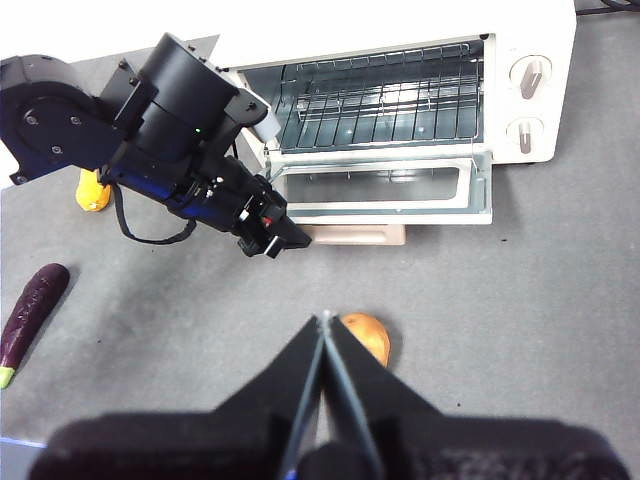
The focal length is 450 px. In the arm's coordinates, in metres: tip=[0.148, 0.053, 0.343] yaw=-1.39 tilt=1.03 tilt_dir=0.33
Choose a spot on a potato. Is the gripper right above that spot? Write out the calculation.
Potato: at (368, 334)
Going straight down, the gripper lands: below the image
Error right in the image ≈ -0.027 m
Error up in the image ≈ 0.127 m
Image right, in the arm's axes = (cos(yaw), sin(yaw)) = (cos(-1.39), sin(-1.39)) = (0.180, -0.984)
Image up, in the arm's axes = (-sin(yaw), cos(yaw)) = (0.984, 0.180)
Move = error right × image right + error up × image up = -0.027 × (0.180, -0.984) + 0.127 × (0.984, 0.180) = (0.120, 0.049) m
Goal = tip + move = (0.148, 0.053) + (0.120, 0.049) = (0.268, 0.102) m
Length of the move = √(0.120² + 0.049²) = 0.130 m
Lined up (within 0.02 m)? 0.130 ≥ 0.02, so no
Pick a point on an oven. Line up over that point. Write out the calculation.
Oven: at (530, 60)
Going straight down, the gripper lands: below the image
Error right in the image ≈ 0.152 m
Error up in the image ≈ 0.318 m
Image right, in the arm's axes = (cos(yaw), sin(yaw)) = (cos(-1.39), sin(-1.39)) = (0.180, -0.984)
Image up, in the arm's axes = (-sin(yaw), cos(yaw)) = (0.984, 0.180)
Move = error right × image right + error up × image up = 0.152 × (0.180, -0.984) + 0.318 × (0.984, 0.180) = (0.340, -0.092) m
Goal = tip + move = (0.148, 0.053) + (0.340, -0.092) = (0.488, -0.039) m
Length of the move = √(0.340² + (-0.092)²) = 0.352 m
Already lined up (within 0.02 m)? 0.352 ≥ 0.02, so no
